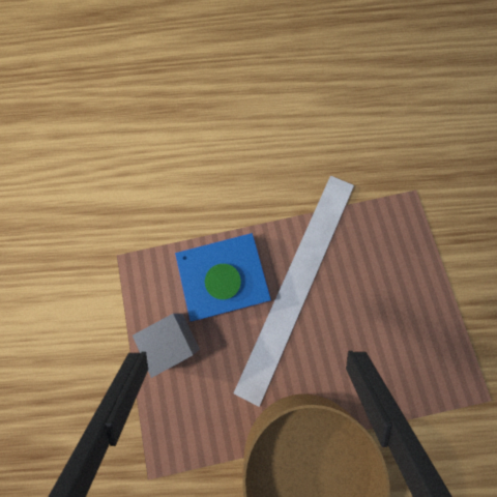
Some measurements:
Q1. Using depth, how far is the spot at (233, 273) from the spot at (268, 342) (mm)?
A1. 88

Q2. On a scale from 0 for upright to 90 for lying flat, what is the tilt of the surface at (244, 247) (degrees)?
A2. 90

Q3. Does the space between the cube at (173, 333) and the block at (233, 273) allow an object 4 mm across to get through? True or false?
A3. True.

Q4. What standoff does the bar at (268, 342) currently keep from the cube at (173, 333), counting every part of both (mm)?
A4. 55

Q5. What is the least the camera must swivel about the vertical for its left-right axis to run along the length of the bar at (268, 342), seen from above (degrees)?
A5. 65

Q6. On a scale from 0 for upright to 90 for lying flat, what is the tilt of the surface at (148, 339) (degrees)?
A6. 90

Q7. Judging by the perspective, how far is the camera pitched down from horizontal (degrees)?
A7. 79

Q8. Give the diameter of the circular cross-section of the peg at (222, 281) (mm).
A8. 40

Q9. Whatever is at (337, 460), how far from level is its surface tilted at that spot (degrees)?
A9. 0

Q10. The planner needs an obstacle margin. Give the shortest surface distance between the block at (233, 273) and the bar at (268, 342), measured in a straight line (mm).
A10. 5

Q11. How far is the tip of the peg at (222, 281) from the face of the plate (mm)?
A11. 7

